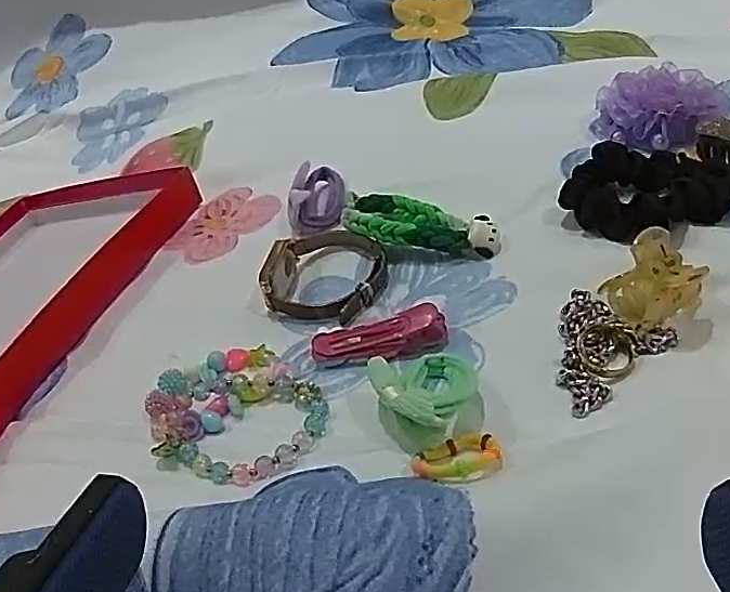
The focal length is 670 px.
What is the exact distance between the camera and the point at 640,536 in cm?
17.5

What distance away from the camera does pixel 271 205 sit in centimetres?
41.2

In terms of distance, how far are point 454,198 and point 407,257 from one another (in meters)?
0.04

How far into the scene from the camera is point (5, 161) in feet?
2.04

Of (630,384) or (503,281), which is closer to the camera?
(630,384)

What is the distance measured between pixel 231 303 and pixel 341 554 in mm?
187

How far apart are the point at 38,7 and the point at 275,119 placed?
16.09 inches

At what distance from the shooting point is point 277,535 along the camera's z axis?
18.8cm

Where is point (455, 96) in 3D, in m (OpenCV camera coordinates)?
(0.061, -0.137, 0.442)

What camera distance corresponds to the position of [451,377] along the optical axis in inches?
9.61

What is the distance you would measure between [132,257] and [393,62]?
0.27 meters

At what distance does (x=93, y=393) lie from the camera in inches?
12.26

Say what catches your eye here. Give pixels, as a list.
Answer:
- beaded bracelet (239, 407)

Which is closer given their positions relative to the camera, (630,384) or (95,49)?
(630,384)

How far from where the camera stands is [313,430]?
25.6 centimetres

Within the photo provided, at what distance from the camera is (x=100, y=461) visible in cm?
26.8

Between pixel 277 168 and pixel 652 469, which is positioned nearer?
pixel 652 469

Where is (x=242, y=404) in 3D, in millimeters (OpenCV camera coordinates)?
(-52, 46, 277)
